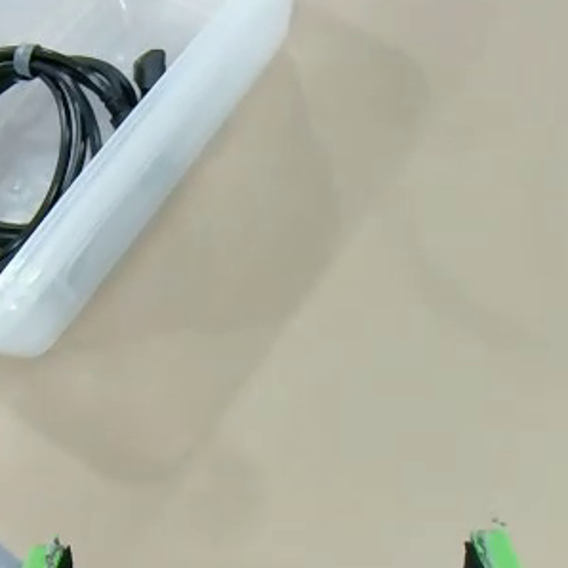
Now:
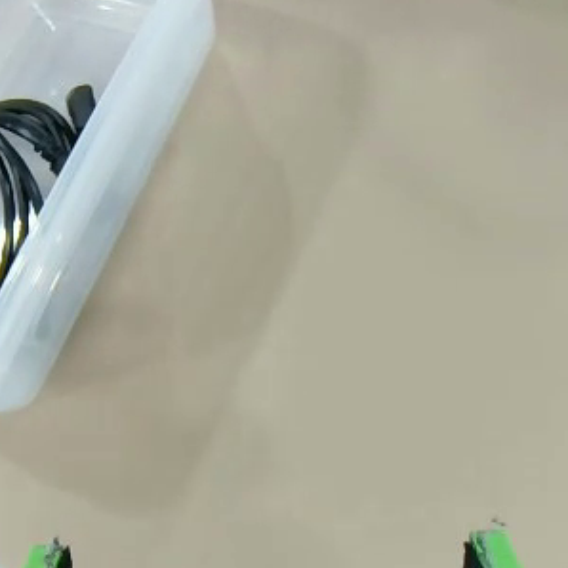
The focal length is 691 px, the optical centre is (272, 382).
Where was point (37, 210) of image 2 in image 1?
[91, 156]
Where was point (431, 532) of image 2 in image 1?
[434, 544]
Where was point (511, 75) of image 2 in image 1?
[562, 118]
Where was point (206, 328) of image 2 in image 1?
[235, 308]
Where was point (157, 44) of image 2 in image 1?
[244, 15]
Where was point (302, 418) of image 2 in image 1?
[319, 410]
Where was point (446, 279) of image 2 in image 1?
[479, 296]
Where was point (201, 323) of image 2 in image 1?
[231, 301]
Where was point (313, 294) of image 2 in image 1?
[347, 290]
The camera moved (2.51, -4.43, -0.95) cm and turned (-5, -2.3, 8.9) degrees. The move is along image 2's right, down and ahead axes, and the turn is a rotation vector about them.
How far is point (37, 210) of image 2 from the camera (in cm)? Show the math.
Match in image 1: (91, 156)
Lens distortion: too large to triangulate
Depth by eye ≈ 36.2 cm
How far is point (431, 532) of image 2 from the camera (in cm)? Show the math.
Match in image 1: (434, 544)
Lens distortion: too large to triangulate
Depth by eye ≈ 38.7 cm
